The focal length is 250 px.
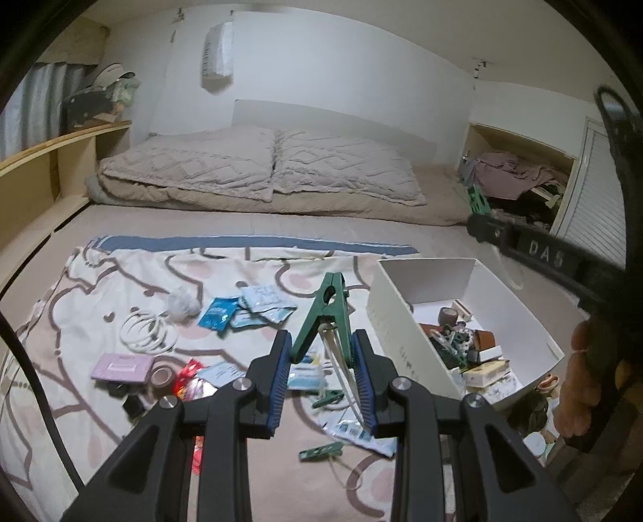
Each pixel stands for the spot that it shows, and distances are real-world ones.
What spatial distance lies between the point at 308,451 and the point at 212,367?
166 millimetres

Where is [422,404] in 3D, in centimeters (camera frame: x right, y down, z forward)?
(3.2, 4.0, 6.5)

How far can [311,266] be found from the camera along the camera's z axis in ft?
1.780

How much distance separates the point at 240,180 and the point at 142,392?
747 mm

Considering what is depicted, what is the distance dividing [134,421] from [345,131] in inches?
53.10

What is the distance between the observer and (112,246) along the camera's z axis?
452 mm

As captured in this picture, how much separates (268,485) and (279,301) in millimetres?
305

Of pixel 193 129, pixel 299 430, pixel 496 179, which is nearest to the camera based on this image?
pixel 299 430

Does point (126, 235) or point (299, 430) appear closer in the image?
point (299, 430)

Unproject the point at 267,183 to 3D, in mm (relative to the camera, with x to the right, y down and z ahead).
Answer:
(-190, -336, 838)

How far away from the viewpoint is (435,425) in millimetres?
55

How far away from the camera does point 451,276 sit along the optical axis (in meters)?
0.489

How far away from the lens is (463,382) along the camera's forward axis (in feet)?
1.067

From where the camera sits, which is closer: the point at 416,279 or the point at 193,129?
the point at 416,279

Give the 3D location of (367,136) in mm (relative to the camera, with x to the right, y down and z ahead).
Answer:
(254, -741, 1149)

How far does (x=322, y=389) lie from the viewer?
300 mm

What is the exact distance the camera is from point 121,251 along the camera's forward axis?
0.421m

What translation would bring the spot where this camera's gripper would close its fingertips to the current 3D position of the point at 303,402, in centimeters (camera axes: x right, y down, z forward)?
(-2.1, 13.2, 16.7)

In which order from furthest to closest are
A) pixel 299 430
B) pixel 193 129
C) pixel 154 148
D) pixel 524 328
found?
pixel 193 129 → pixel 154 148 → pixel 524 328 → pixel 299 430

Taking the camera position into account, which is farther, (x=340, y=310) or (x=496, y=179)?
(x=496, y=179)

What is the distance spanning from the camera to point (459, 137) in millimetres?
1223

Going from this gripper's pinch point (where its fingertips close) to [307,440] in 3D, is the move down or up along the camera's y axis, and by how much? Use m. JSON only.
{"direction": "down", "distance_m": 0.164}

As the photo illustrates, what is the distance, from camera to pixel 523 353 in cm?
33.5

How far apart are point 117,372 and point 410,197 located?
1.131 meters

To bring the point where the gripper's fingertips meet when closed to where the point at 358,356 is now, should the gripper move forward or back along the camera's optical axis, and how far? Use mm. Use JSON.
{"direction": "back", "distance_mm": 33}

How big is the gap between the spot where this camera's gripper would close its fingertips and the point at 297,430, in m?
0.205

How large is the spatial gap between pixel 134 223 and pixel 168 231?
5.93 inches
